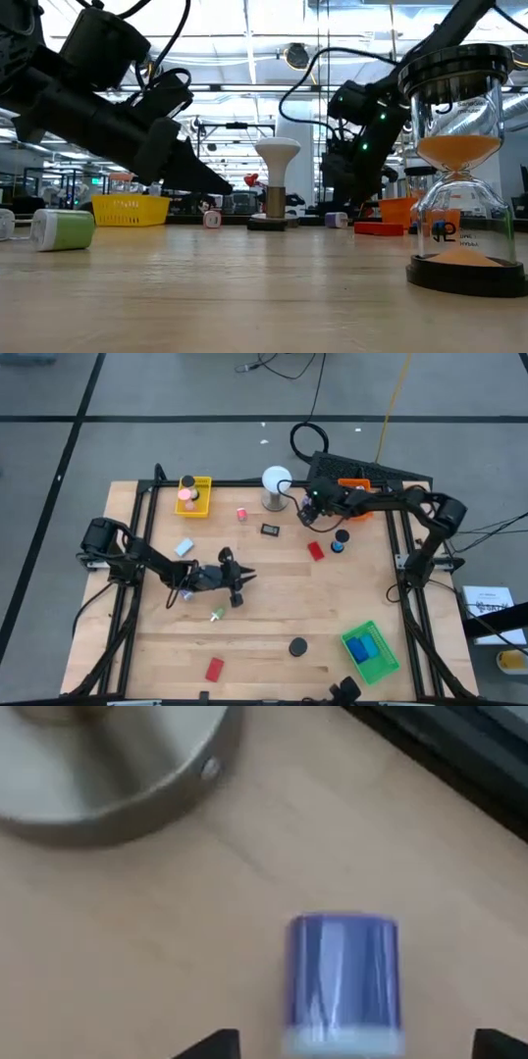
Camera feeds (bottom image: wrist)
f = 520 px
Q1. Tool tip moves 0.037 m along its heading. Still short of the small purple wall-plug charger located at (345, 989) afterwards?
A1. No.

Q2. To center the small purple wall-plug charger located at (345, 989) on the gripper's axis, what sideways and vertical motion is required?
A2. Left by 0.001 m, then up by 0.006 m.

